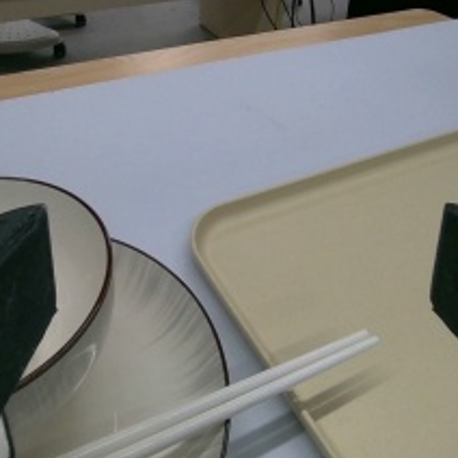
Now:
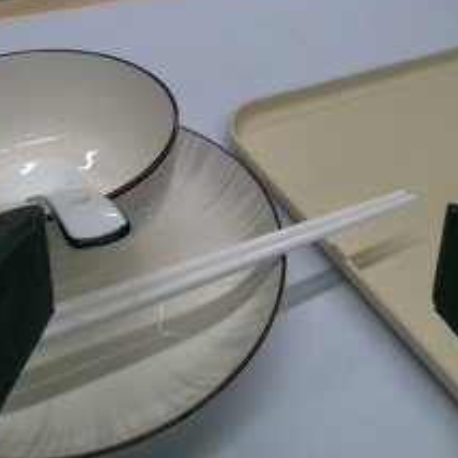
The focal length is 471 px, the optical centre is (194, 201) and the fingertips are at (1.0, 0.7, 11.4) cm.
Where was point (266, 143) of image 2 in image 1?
[229, 255]
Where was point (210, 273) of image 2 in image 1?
[144, 448]
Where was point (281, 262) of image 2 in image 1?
[224, 428]
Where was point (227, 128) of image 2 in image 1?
[189, 239]
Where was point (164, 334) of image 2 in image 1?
out of view
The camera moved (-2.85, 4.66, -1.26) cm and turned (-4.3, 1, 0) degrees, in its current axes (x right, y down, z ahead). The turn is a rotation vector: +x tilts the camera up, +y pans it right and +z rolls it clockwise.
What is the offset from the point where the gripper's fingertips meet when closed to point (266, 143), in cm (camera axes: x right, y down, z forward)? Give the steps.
Match in image 1: (229, 255)
Lens distortion: small
Without the rotation = (229, 255) rotated by (4.3, -1, 0) degrees = (221, 219)
Disparity in y = 219 − 143 = 76 px
Pixels from centre = 219 − 201 = 18 px
Depth = (focal length × move down − pixels from centre × move ahead) ÷ disparity = (471 × 4.66 − 18 × (-1.26)) ÷ 76 = (2194.86 − (-22.68)) ÷ 76 = 2217.54 ÷ 76 = 29.2 cm
Right of the camera = (x − centre x) × depth ÷ focal length = (266 − 194) × 29.2 ÷ 471 = 4.5 cm
Down from the camera = (y − centre y) × depth ÷ focal length = (143 − 201) × 29.2 ÷ 471 = -3.6 cm
From the fingertips = (right, down, depth) − fingertips = (4.5, -3.6, 29.2) − (1.0, 0.7, 11.4) = (3.5, -4.3, 17.8) cm
Between the fingers? no
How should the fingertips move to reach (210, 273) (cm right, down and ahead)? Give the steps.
Match in image 1: (144, 448)
Lens distortion: small
Without the rotation = (144, 448) rotated by (4.3, -1, 0) degrees = (138, 405)
Disparity in y = 405 − 273 = 132 px
Pixels from centre = 405 − 201 = 204 px
Depth = (focal length × move down − pixels from centre × move ahead) ÷ disparity = (471 × 4.66 − 204 × (-1.26)) ÷ 132 = (2194.86 − (-257.04)) ÷ 132 = 2451.9 ÷ 132 = 18.6 cm
Right of the camera = (x − centre x) × depth ÷ focal length = (210 − 194) × 18.6 ÷ 471 = 0.6 cm
Down from the camera = (y − centre y) × depth ÷ focal length = (273 − 201) × 18.6 ÷ 471 = 2.8 cm
From the fingertips = (right, down, depth) − fingertips = (0.6, 2.8, 18.6) − (1.0, 0.7, 11.4) = (-0.4, 2.1, 7.2) cm
Between the fingers? no
